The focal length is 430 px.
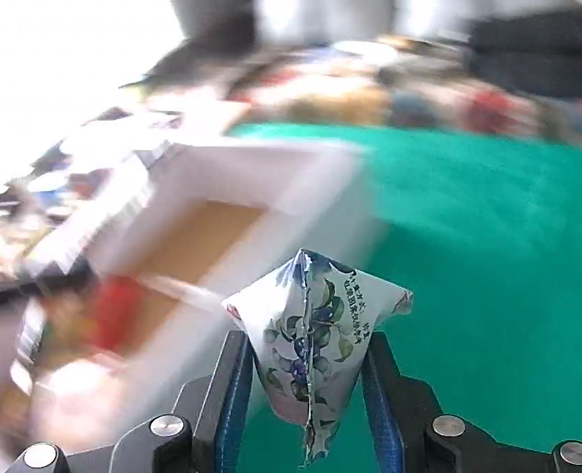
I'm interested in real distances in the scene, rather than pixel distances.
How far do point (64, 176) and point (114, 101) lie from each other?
0.753 m

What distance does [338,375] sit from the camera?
10.3 cm

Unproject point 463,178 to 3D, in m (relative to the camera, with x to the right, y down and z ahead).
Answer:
(0.205, -0.069, 0.480)

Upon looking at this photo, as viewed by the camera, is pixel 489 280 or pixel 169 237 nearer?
pixel 489 280

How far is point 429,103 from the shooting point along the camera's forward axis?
2.794 ft

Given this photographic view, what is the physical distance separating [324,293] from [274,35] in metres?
1.554

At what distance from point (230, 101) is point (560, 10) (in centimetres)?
93.3

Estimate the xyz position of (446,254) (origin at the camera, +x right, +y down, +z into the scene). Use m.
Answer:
(0.151, 0.018, 0.400)

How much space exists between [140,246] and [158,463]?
0.562m

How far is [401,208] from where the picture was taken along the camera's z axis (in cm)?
47.7

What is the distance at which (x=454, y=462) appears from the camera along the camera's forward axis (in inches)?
2.57

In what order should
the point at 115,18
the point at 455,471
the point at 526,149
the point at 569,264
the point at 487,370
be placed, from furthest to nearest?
the point at 115,18 → the point at 526,149 → the point at 569,264 → the point at 487,370 → the point at 455,471

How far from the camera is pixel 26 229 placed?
823mm

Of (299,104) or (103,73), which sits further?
(103,73)

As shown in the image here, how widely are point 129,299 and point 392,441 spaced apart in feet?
1.548

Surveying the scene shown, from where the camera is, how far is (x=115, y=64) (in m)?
1.570

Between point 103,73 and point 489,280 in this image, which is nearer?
point 489,280

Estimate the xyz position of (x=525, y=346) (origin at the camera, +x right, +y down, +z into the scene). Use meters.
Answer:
(0.184, 0.087, 0.294)

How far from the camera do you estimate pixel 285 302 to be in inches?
4.15

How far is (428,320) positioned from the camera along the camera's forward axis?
1.144 feet

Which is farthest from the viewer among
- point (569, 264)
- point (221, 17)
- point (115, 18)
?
point (221, 17)

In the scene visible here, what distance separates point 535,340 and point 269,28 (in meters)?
1.486

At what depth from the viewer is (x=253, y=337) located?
0.108 metres
